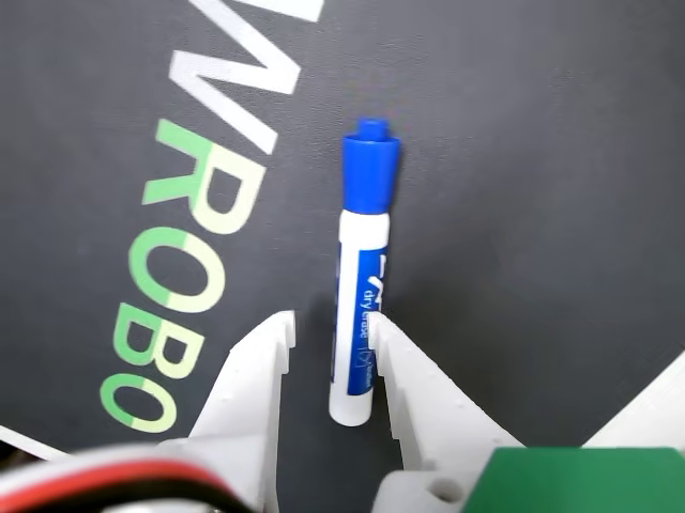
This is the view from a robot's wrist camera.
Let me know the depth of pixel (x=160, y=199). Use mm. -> Roughly 140 millimeters
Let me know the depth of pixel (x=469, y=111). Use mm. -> Roughly 120 millimeters
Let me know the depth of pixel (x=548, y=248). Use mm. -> Roughly 137 millimeters
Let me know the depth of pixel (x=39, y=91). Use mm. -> Roughly 128 millimeters
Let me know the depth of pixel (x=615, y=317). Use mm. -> Roughly 146 millimeters
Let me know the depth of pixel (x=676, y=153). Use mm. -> Roughly 120 millimeters
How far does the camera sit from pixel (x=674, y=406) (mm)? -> Roughly 160 millimeters
